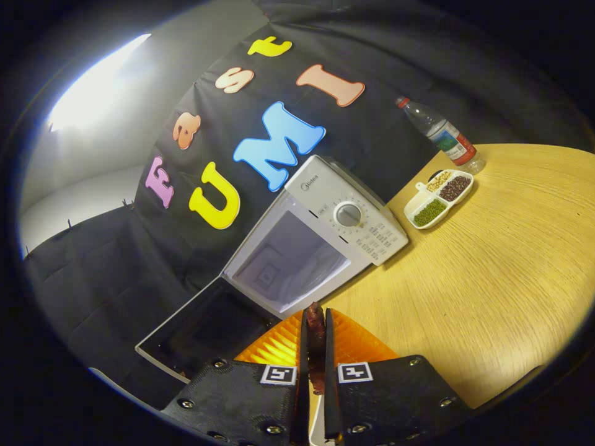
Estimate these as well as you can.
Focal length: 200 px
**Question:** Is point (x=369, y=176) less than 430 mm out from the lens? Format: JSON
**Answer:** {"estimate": false}

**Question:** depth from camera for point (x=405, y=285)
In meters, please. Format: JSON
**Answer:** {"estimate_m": 0.261}

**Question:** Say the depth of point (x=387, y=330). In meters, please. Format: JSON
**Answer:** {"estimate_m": 0.215}

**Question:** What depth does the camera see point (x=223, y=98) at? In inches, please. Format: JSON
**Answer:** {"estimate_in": 31.3}

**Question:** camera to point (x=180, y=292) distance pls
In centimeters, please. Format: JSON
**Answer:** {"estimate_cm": 99.1}

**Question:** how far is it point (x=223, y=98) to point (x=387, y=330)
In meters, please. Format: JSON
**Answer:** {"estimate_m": 1.174}

